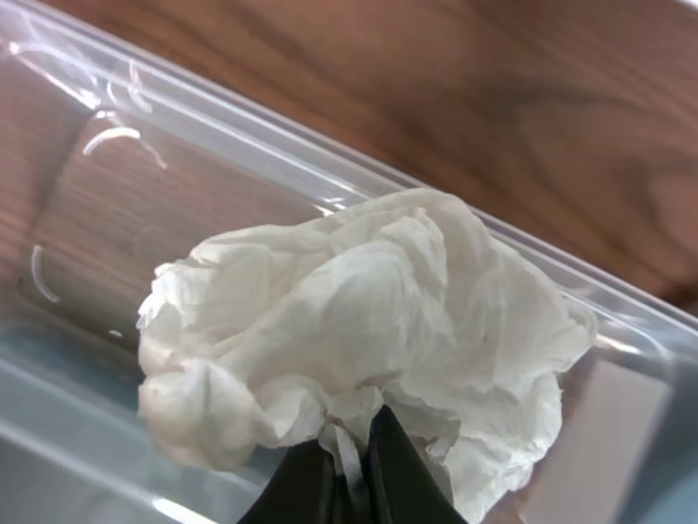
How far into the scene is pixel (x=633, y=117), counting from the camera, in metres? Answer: 0.260
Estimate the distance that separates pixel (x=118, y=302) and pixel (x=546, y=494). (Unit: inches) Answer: 9.8
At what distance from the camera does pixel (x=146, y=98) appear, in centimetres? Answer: 25.5
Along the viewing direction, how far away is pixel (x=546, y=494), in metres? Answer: 0.250
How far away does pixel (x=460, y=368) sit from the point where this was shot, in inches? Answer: 3.8
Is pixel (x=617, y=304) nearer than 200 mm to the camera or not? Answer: No.
